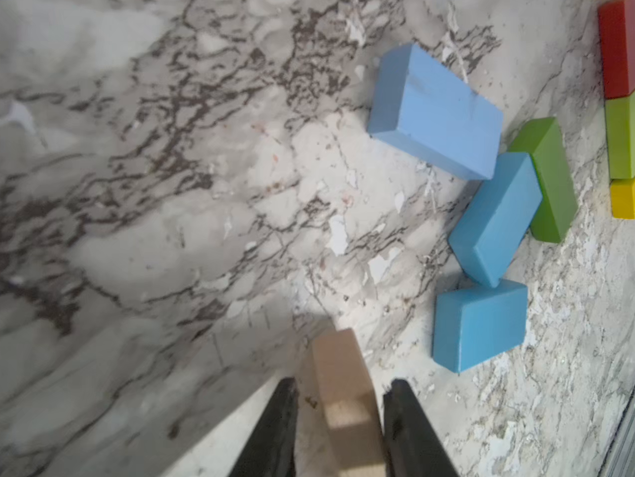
Question: What's the tool-frame vertical offset between the gripper's line and the green block, in cm?
Answer: 1.9 cm up

Question: What lateral offset separates the green block from the gripper's fingertips?
(A) 10.9 cm right
(B) 10.9 cm left
Answer: (A)

Question: Would the green block remain out ahead of the end effector after it moves 4 cm forward?
(A) No
(B) Yes
Answer: (B)

